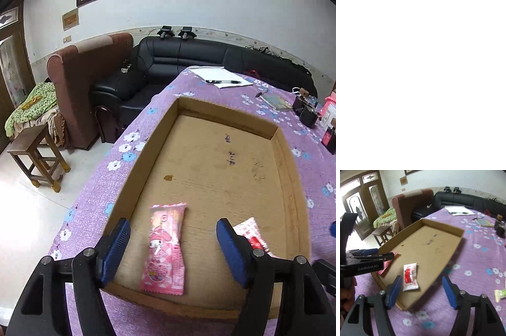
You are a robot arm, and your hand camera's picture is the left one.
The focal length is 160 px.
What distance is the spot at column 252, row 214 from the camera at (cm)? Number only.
16.6
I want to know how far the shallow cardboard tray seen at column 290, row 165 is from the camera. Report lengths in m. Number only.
0.190
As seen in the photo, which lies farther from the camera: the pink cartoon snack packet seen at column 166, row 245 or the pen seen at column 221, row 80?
pen
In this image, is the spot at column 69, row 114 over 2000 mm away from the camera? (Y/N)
N.
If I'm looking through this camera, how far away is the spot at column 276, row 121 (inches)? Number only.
12.8
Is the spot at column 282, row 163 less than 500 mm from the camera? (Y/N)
Y.
